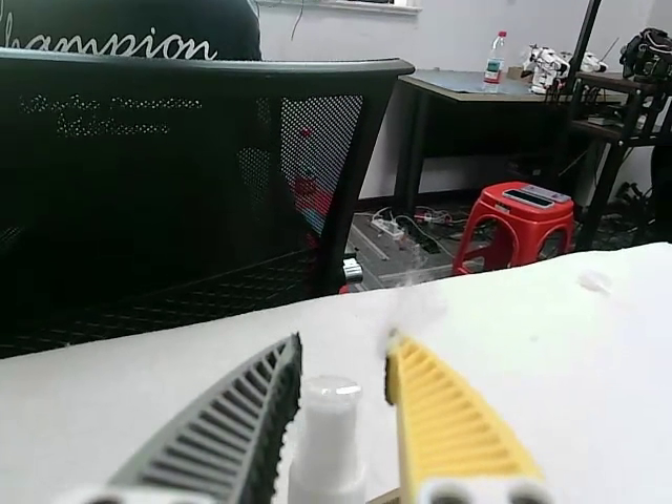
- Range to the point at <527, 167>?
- In this image, the depth of the point at <527, 167> is roughly 206.8 cm.
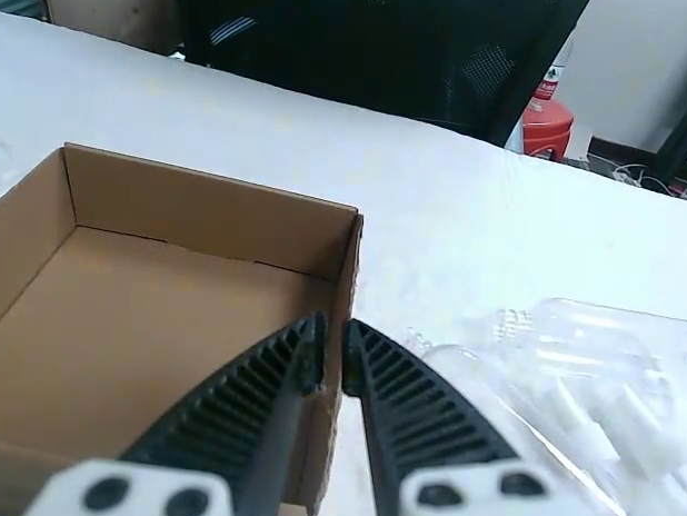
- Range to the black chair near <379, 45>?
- In this image, the depth of the black chair near <379, 45> is roughly 56.7 cm.
